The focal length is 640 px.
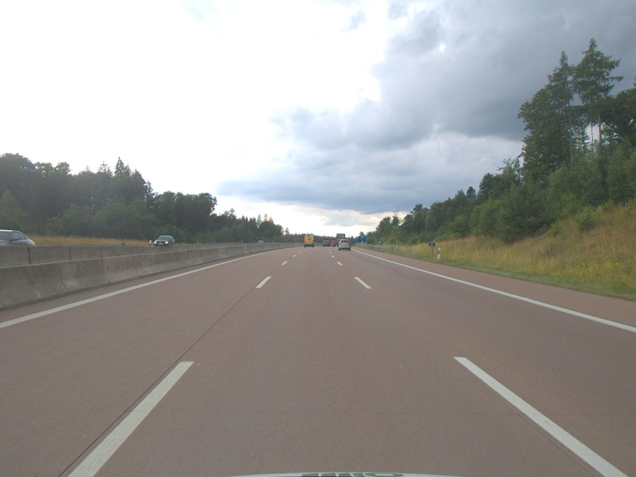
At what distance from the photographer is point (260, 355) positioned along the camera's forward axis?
839 centimetres

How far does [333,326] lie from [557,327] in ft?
13.1

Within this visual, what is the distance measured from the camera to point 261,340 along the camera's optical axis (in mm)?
9680

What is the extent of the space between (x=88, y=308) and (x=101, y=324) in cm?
278

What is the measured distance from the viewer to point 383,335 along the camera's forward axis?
10232 mm

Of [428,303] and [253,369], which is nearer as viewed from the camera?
[253,369]

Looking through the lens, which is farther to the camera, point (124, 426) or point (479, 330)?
point (479, 330)

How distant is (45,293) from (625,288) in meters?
16.1

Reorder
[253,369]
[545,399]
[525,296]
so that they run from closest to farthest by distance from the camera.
[545,399]
[253,369]
[525,296]

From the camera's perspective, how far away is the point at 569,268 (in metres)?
29.5

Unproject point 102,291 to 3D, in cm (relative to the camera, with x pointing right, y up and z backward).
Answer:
(-589, -139, -1755)

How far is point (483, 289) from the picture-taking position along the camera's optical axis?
19766 mm

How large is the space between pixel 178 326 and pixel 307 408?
5.68 meters

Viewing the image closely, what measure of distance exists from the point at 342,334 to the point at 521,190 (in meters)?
38.2

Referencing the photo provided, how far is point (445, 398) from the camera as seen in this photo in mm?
6162

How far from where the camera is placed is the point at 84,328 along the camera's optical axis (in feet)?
34.7

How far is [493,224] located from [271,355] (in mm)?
48483

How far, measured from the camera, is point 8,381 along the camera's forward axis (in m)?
6.80

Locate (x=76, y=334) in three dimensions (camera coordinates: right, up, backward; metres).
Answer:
(-3.79, -1.44, -10.11)

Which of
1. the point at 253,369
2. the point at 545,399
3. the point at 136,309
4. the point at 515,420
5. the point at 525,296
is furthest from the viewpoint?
the point at 525,296

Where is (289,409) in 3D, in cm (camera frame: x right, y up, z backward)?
(-25, -144, -569)

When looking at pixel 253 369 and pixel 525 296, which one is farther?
pixel 525 296

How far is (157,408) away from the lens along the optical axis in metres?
5.75
